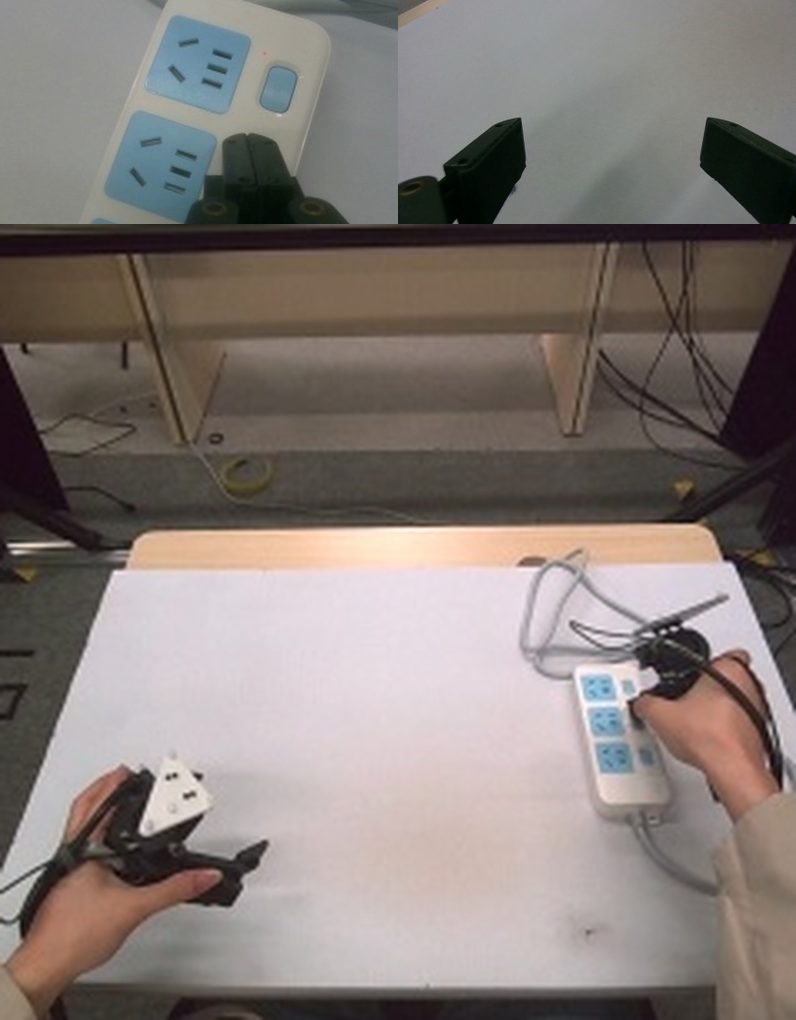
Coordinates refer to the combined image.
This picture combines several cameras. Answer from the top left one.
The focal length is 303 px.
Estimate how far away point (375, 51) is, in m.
0.147
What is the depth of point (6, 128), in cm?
14.5
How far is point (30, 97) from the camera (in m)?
0.147
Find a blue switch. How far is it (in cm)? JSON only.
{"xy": [277, 89], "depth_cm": 11.5}
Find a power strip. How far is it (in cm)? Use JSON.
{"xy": [194, 139], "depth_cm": 11.2}
